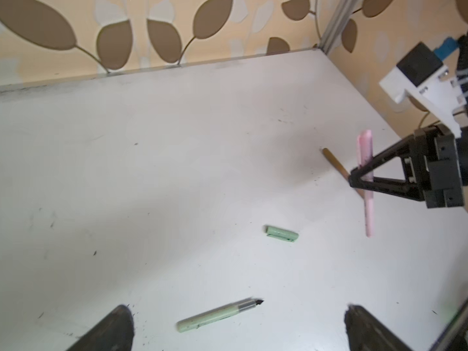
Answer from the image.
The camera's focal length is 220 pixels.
Question: Does the green pen seen at x=229, y=310 sit on the left-hand side of the gripper in this picture? Write 1 for yes and 0 for no.
Answer: 1

Question: Shift the hand to face the pink pen seen at x=365, y=141: how much over and up or down? Answer in millimeters.
Answer: Correction is 156 mm to the right and 22 mm up.

Question: Moving forward 200 mm along where it's aimed, does the hand stay short of the green pen seen at x=229, y=310? Write 1 for yes and 0 for no.
Answer: 0

